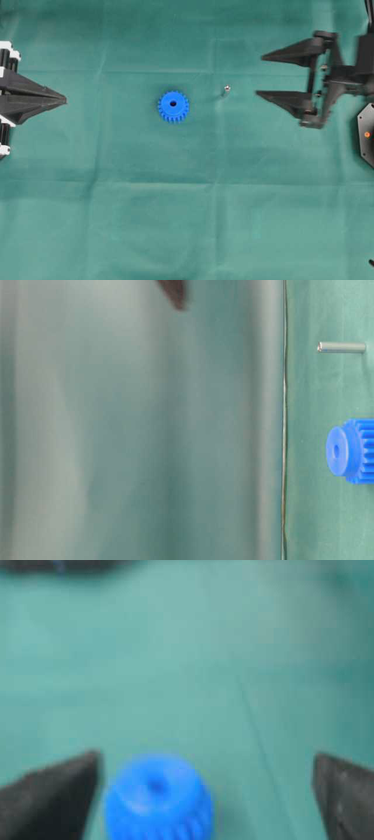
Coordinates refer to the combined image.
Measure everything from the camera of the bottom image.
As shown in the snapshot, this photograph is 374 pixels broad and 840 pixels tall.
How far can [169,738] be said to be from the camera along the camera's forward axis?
46.9 centimetres

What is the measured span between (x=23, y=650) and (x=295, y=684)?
0.774ft

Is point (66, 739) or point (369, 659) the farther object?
point (369, 659)

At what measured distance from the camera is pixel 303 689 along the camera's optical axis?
0.52m

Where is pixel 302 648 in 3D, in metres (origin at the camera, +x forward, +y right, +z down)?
(0.563, 0.101, -0.046)

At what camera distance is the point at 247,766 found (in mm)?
444

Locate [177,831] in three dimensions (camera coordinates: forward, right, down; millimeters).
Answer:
(363, -5, 76)

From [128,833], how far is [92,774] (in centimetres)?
22.4

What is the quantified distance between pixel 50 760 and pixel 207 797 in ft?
0.42

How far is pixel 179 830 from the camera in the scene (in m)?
0.36

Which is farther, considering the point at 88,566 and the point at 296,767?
the point at 88,566

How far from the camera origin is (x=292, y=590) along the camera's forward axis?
64.1 cm

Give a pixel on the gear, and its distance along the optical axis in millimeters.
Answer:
[159,813], 355 millimeters

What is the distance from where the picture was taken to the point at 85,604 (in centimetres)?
62.2

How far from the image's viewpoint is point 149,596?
634mm

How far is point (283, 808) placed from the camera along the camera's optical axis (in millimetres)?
411

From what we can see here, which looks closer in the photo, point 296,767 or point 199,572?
point 296,767

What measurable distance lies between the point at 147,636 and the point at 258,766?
0.19m
